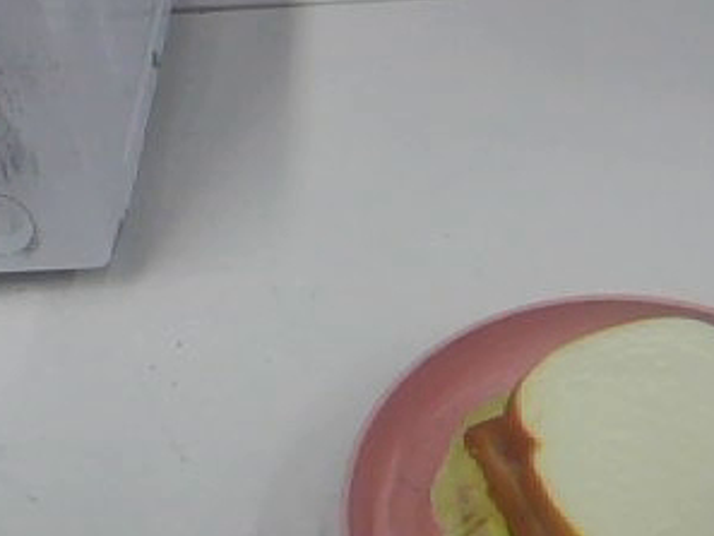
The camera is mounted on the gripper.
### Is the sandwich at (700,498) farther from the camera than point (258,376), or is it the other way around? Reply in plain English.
Between the sandwich at (700,498) and point (258,376), the more distant from the lens is point (258,376).

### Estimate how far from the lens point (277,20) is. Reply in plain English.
The camera is separated from point (277,20) by 71.6cm.

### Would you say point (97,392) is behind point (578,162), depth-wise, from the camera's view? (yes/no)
No.

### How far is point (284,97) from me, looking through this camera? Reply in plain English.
From the look of it, point (284,97) is 66.0cm from the camera.

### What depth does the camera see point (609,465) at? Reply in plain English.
The estimated depth of point (609,465) from the camera is 40.1cm.

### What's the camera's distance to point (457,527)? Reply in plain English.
From where the picture was taken, point (457,527) is about 42.0cm away.

